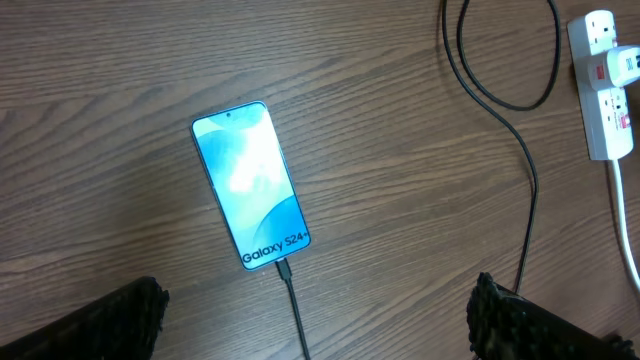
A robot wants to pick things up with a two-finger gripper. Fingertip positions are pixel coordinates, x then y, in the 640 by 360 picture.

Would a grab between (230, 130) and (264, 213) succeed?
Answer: No

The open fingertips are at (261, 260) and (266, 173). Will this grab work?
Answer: No

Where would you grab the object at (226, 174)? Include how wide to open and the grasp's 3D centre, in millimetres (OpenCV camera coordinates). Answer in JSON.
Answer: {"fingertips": [[217, 221], [295, 174]], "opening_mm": 90, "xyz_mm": [-64, 17, 330]}

